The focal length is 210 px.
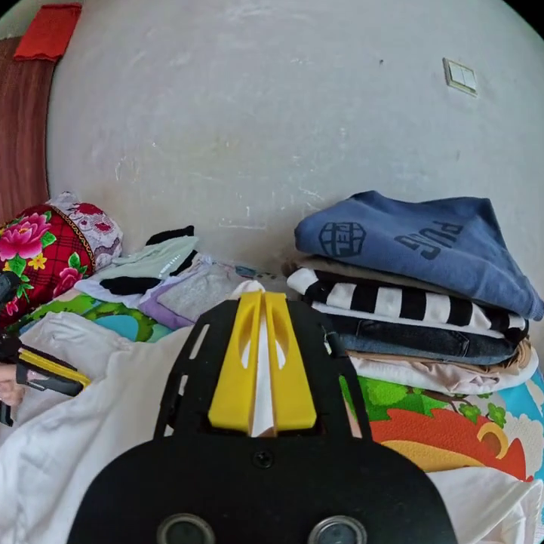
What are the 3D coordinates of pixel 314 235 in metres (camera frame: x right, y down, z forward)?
(0.065, -0.056, 0.323)

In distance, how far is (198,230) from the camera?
2.461 ft

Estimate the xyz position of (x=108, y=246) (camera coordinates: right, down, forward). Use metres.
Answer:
(-0.711, -0.131, 0.759)

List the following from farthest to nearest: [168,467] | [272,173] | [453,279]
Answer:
[272,173], [453,279], [168,467]

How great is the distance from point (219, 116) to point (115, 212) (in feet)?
2.124

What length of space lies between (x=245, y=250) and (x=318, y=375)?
0.680 metres

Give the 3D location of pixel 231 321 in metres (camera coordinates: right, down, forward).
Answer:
(-0.018, 0.022, 0.092)

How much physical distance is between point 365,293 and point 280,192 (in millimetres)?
448

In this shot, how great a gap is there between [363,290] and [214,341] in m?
0.266

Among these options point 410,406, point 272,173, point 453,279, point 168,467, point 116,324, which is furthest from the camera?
point 272,173

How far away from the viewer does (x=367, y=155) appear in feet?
1.707

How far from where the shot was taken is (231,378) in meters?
0.067

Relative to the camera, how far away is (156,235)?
0.772 metres

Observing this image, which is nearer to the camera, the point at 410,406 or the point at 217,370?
the point at 217,370

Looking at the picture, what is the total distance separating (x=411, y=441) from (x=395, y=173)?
0.620 metres

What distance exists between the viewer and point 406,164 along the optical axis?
49.4cm

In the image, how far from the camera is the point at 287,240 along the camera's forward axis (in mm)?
679

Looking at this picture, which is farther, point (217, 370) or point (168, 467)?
point (217, 370)

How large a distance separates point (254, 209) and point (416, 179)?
0.499 metres

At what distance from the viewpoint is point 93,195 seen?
81.6cm

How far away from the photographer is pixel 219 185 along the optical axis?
0.670 meters

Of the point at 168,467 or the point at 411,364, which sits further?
the point at 411,364

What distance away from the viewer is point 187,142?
2.086 ft
